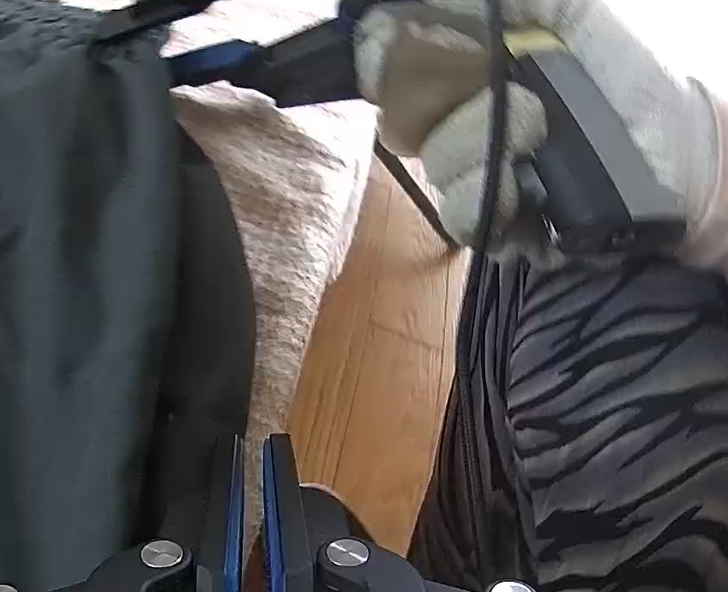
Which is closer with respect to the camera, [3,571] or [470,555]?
[3,571]

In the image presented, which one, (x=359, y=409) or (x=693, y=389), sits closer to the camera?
(x=693, y=389)

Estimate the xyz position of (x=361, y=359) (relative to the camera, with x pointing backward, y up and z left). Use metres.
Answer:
(-0.637, -0.077, 0.002)

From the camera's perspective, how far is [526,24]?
0.464 ft

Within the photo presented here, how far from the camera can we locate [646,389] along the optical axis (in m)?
0.196

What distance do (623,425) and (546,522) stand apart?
54mm

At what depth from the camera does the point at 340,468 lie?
0.551m

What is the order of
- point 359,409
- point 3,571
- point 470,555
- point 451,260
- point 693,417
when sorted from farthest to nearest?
point 451,260 → point 359,409 → point 470,555 → point 693,417 → point 3,571

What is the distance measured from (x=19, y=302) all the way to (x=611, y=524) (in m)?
0.237

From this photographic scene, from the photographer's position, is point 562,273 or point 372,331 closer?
point 562,273

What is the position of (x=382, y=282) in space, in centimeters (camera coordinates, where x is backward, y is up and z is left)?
(-72.5, 1.8, -2.6)

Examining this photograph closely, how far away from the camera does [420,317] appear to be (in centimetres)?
71.6

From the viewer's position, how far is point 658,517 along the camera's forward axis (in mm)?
180

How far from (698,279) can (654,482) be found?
0.085 m

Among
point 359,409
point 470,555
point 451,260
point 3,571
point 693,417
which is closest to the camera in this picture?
point 3,571

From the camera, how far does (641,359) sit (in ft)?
0.656

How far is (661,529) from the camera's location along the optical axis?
0.583 ft

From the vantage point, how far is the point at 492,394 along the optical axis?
250 millimetres

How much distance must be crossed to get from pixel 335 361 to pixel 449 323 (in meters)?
0.194

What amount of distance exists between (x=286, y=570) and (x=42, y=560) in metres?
0.087

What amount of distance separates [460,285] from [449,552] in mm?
546

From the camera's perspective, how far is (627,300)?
20.9 cm

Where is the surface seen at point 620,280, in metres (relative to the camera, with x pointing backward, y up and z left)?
(-0.213, 0.007, -0.114)
